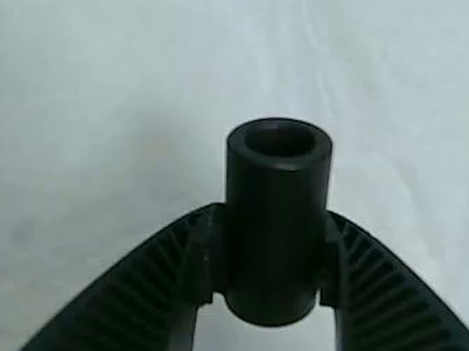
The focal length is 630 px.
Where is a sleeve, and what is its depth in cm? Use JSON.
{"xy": [276, 202], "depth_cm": 11.3}
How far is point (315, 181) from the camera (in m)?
0.115
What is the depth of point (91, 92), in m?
0.182
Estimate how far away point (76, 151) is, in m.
0.180
